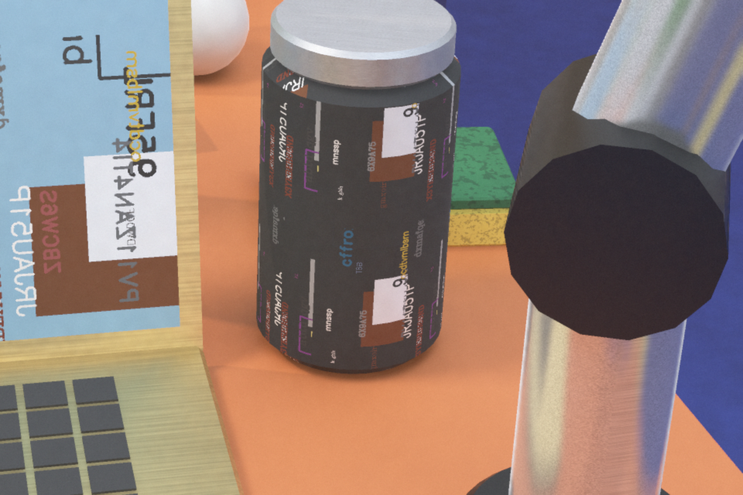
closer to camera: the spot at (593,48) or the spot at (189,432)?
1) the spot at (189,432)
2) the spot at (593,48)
1)
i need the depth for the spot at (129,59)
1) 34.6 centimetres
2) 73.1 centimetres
2)
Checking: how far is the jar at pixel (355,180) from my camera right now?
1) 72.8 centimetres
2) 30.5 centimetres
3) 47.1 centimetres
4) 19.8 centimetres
1)
